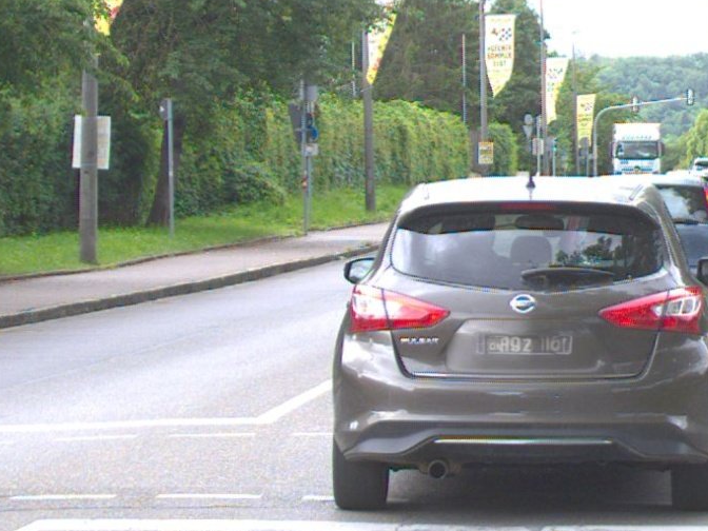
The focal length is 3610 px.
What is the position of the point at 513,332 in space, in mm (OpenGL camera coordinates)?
(679, -283, -15383)

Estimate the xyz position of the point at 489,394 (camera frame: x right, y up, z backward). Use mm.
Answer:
(576, -544, -15356)

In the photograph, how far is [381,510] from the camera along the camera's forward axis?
15949mm

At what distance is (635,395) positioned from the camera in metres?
15.3

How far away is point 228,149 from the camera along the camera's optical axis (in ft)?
263

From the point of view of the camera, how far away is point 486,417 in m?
15.3

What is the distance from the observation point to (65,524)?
1591cm

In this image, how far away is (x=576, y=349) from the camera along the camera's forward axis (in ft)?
50.2

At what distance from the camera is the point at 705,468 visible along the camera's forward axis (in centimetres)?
1535

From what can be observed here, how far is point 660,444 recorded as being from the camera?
15358 millimetres

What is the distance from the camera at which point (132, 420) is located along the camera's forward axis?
23121 mm

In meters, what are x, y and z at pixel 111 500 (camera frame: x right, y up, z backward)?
(-1.14, -1.10, -17.07)
